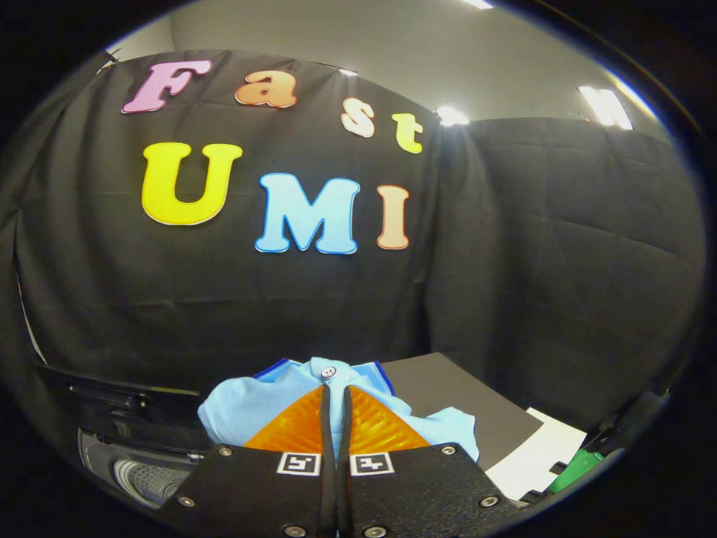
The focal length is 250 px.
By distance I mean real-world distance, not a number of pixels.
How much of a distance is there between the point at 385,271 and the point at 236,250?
59.0 cm

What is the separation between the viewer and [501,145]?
0.919m

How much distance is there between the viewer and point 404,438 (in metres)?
0.078

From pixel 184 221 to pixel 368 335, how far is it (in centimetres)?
86.4

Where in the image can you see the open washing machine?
(141,468)

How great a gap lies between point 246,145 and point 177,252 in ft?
1.486

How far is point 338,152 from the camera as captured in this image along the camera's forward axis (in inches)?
33.93

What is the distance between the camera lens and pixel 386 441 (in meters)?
0.077

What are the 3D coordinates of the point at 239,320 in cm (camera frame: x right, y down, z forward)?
(-38.8, 19.1, 74.4)

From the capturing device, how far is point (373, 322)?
1.047 meters

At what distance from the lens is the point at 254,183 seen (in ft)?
2.364

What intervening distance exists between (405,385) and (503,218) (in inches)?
36.11

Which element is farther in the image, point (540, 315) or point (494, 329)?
point (494, 329)

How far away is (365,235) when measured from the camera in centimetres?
96.7

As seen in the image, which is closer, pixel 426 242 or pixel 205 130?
pixel 205 130

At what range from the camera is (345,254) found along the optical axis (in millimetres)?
930

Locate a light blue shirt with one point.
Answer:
(261, 407)

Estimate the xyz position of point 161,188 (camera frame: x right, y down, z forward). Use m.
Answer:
(-0.583, -0.291, 0.551)
